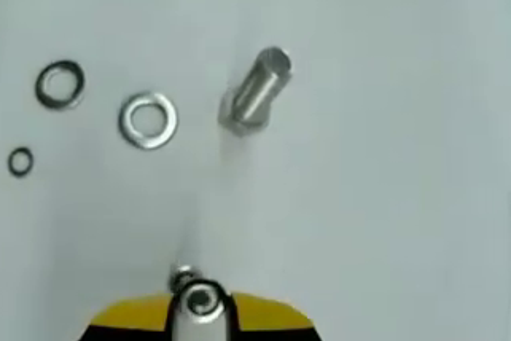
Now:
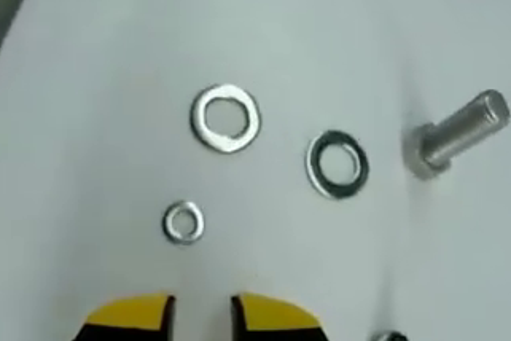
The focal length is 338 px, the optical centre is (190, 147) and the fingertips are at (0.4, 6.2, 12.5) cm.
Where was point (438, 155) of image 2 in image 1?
[249, 113]
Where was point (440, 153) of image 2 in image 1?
[250, 112]
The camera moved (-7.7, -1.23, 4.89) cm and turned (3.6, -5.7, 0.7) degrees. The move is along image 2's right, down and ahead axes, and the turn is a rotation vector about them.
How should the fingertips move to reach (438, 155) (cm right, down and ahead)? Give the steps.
In image 1: (249, 113)
Lens distortion: too large to triangulate
Depth ~ 14.2 cm
Right of the camera ~ 13.0 cm
Down from the camera ~ 0.4 cm
From the fingertips = (right, down, depth) - fingertips = (13.0, 0.4, 14.2) - (0.4, 6.2, 12.5) = (12.6, -5.8, 1.7) cm
Between the fingers? no
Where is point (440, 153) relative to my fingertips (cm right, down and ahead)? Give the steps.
In image 1: (250, 112)
Lens distortion: too large to triangulate
Depth ~ 14.1 cm
Right of the camera ~ 13.0 cm
Down from the camera ~ 0.3 cm
From the fingertips = (right, down, depth) - fingertips = (13.0, 0.3, 14.1) - (0.4, 6.2, 12.5) = (12.6, -5.9, 1.6) cm
Between the fingers? no
